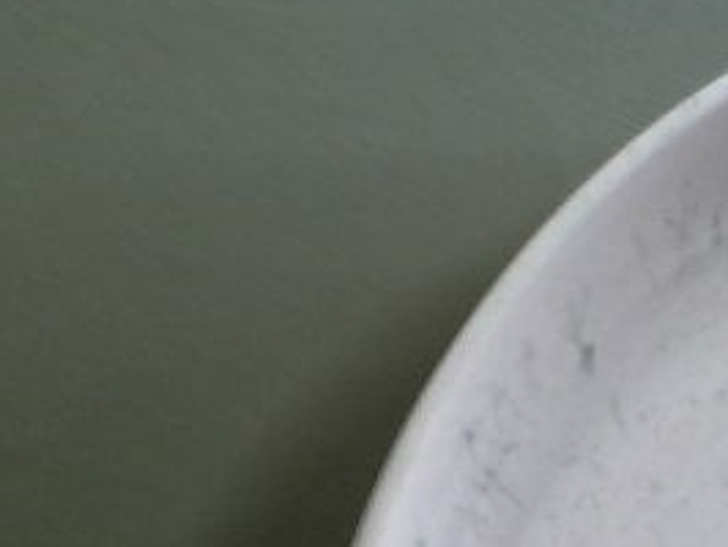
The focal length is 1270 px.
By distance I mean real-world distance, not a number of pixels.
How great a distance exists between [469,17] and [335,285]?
0.043 metres

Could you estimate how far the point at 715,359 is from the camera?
17.9cm

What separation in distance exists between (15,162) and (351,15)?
0.052 m

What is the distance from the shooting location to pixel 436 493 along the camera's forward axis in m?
0.165

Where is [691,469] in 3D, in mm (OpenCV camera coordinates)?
(43, 26, 178)

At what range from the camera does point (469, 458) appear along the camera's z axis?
166 mm

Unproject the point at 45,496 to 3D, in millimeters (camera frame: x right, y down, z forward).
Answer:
(-42, 30, 167)

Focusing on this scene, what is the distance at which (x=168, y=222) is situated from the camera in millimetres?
172

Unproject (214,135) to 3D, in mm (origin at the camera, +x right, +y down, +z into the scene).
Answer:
(-20, -19, 174)

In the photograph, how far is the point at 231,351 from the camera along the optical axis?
0.572 ft

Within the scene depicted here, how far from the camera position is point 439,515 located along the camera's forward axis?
0.166 m

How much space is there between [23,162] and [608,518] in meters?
0.091

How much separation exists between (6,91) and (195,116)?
0.085 feet

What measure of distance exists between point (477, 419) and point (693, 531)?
0.115ft

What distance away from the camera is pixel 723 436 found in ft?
0.588

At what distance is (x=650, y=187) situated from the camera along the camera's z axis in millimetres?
167

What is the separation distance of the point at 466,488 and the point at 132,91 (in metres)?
0.069

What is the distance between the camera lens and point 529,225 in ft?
0.613
